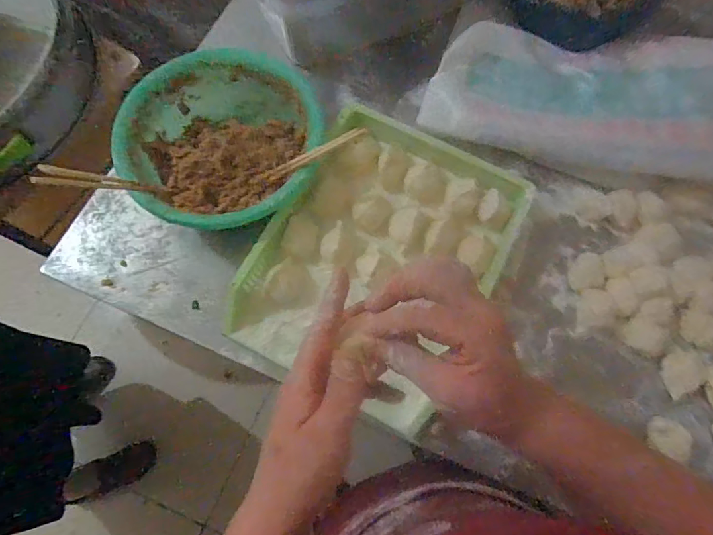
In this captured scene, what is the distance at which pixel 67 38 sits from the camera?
856mm

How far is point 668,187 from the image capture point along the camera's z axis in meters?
0.584

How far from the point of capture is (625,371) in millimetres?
527

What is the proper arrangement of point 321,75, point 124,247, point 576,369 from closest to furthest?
point 576,369 < point 124,247 < point 321,75

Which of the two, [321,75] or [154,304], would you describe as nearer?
[154,304]

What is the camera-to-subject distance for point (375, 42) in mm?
634

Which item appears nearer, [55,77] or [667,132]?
[667,132]

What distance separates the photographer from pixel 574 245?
59.9 cm

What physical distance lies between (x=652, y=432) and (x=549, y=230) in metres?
0.268

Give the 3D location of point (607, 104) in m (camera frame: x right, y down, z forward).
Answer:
(0.342, -0.221, 0.595)

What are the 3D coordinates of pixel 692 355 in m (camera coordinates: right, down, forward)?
(0.411, 0.107, 0.530)

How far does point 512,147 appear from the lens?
60.3 centimetres

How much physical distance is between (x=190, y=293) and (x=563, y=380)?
0.472 meters

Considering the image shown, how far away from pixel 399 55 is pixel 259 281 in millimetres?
379

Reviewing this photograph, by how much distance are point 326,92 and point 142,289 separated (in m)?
0.380

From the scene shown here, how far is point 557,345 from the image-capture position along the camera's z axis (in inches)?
21.41

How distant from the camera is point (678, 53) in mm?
597

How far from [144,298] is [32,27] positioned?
73.0 centimetres

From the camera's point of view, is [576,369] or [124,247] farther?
[124,247]

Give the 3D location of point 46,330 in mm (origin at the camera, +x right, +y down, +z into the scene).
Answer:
(-981, 200, 1443)

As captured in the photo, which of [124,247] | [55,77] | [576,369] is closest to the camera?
[576,369]

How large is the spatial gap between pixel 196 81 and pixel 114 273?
0.281 metres

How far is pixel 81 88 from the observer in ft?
2.947
